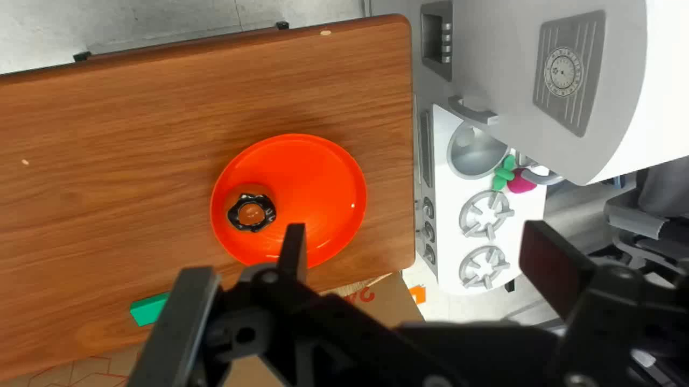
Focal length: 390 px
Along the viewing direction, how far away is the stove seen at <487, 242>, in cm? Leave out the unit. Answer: 108.6
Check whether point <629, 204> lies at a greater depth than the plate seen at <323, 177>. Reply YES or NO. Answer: YES
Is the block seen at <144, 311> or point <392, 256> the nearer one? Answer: block seen at <144, 311>
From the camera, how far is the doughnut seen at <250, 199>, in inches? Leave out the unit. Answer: 17.3
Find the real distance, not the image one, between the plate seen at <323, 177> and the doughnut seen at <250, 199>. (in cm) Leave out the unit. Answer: 8.9
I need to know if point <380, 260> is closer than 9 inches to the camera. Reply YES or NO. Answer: NO
